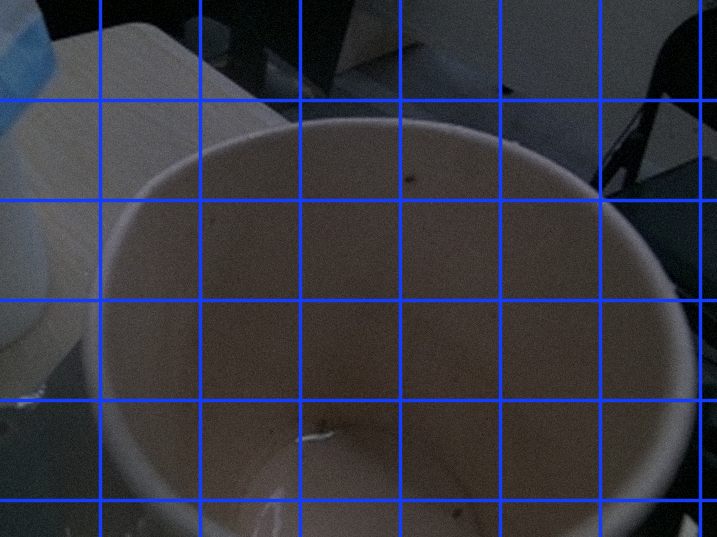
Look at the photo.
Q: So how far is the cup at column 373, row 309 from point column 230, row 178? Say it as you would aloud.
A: six centimetres
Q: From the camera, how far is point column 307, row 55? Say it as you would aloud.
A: one hundred fifty-seven centimetres
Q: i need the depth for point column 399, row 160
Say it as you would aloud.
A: eleven centimetres
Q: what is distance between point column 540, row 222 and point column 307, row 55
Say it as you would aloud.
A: one hundred sixty centimetres
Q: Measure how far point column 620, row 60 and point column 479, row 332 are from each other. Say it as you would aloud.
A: one hundred forty-eight centimetres
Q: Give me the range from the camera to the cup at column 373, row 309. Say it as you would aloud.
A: fourteen centimetres
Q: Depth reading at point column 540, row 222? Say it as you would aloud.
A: ten centimetres
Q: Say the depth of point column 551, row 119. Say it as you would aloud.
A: two hundred two centimetres
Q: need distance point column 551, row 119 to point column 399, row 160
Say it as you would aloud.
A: two hundred eight centimetres
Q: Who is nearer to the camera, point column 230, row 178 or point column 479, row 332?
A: point column 230, row 178
